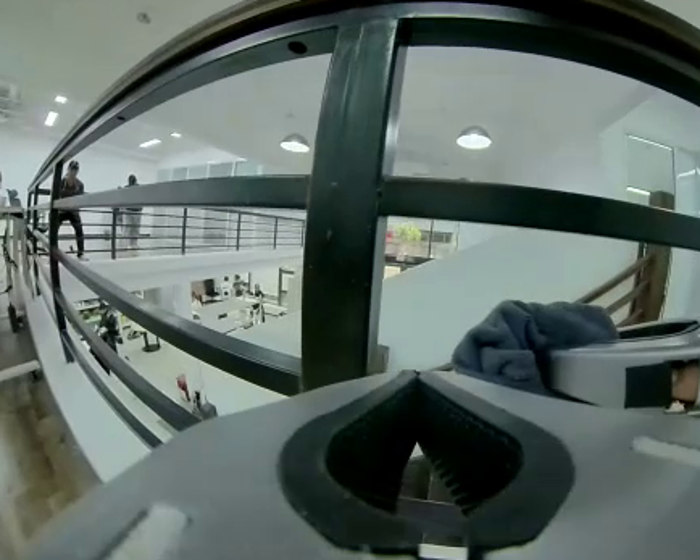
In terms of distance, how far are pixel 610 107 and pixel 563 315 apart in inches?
109.66

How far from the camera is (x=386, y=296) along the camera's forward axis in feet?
5.706

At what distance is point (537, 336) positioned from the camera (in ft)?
0.368

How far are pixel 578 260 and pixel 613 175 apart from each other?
67.38 inches

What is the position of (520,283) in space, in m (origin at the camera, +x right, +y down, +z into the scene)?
(1.099, 0.044, 1.343)

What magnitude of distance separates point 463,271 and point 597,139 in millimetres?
2507

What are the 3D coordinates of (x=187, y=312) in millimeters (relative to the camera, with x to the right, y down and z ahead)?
(-2930, 614, 4242)

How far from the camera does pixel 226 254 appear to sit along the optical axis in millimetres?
4712

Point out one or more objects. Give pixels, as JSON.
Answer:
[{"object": "upright post", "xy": [344, 202]}]

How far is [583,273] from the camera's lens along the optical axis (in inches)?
45.18

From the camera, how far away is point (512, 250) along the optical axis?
52.94 inches

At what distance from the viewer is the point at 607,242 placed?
104.9cm

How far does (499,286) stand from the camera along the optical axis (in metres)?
1.405

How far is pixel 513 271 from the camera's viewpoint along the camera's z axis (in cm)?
135.4

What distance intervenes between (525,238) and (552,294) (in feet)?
1.422
